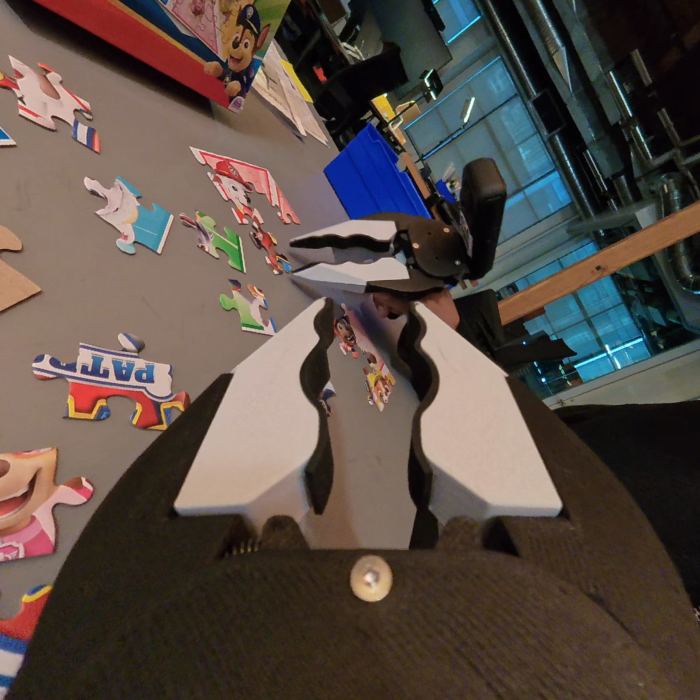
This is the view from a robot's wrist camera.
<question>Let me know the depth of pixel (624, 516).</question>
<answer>Depth: 6.0 cm.</answer>
